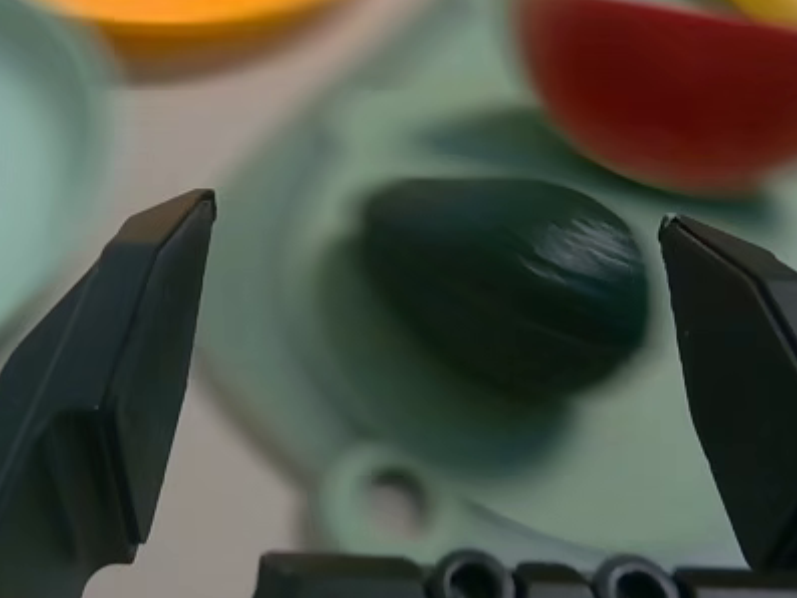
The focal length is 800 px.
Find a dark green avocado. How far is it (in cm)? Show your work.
Location: (516, 277)
Edge pixels: (376, 288), (647, 288)
Apparent span = 647 - 376 = 271 px
Physical span: about 7.0 cm
Depth = focal length * physical span / apparent span = 800 * 7.0 / 271 = 20.7 cm
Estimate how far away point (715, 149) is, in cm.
24.7
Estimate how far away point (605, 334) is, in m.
0.192
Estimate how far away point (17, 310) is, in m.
0.230
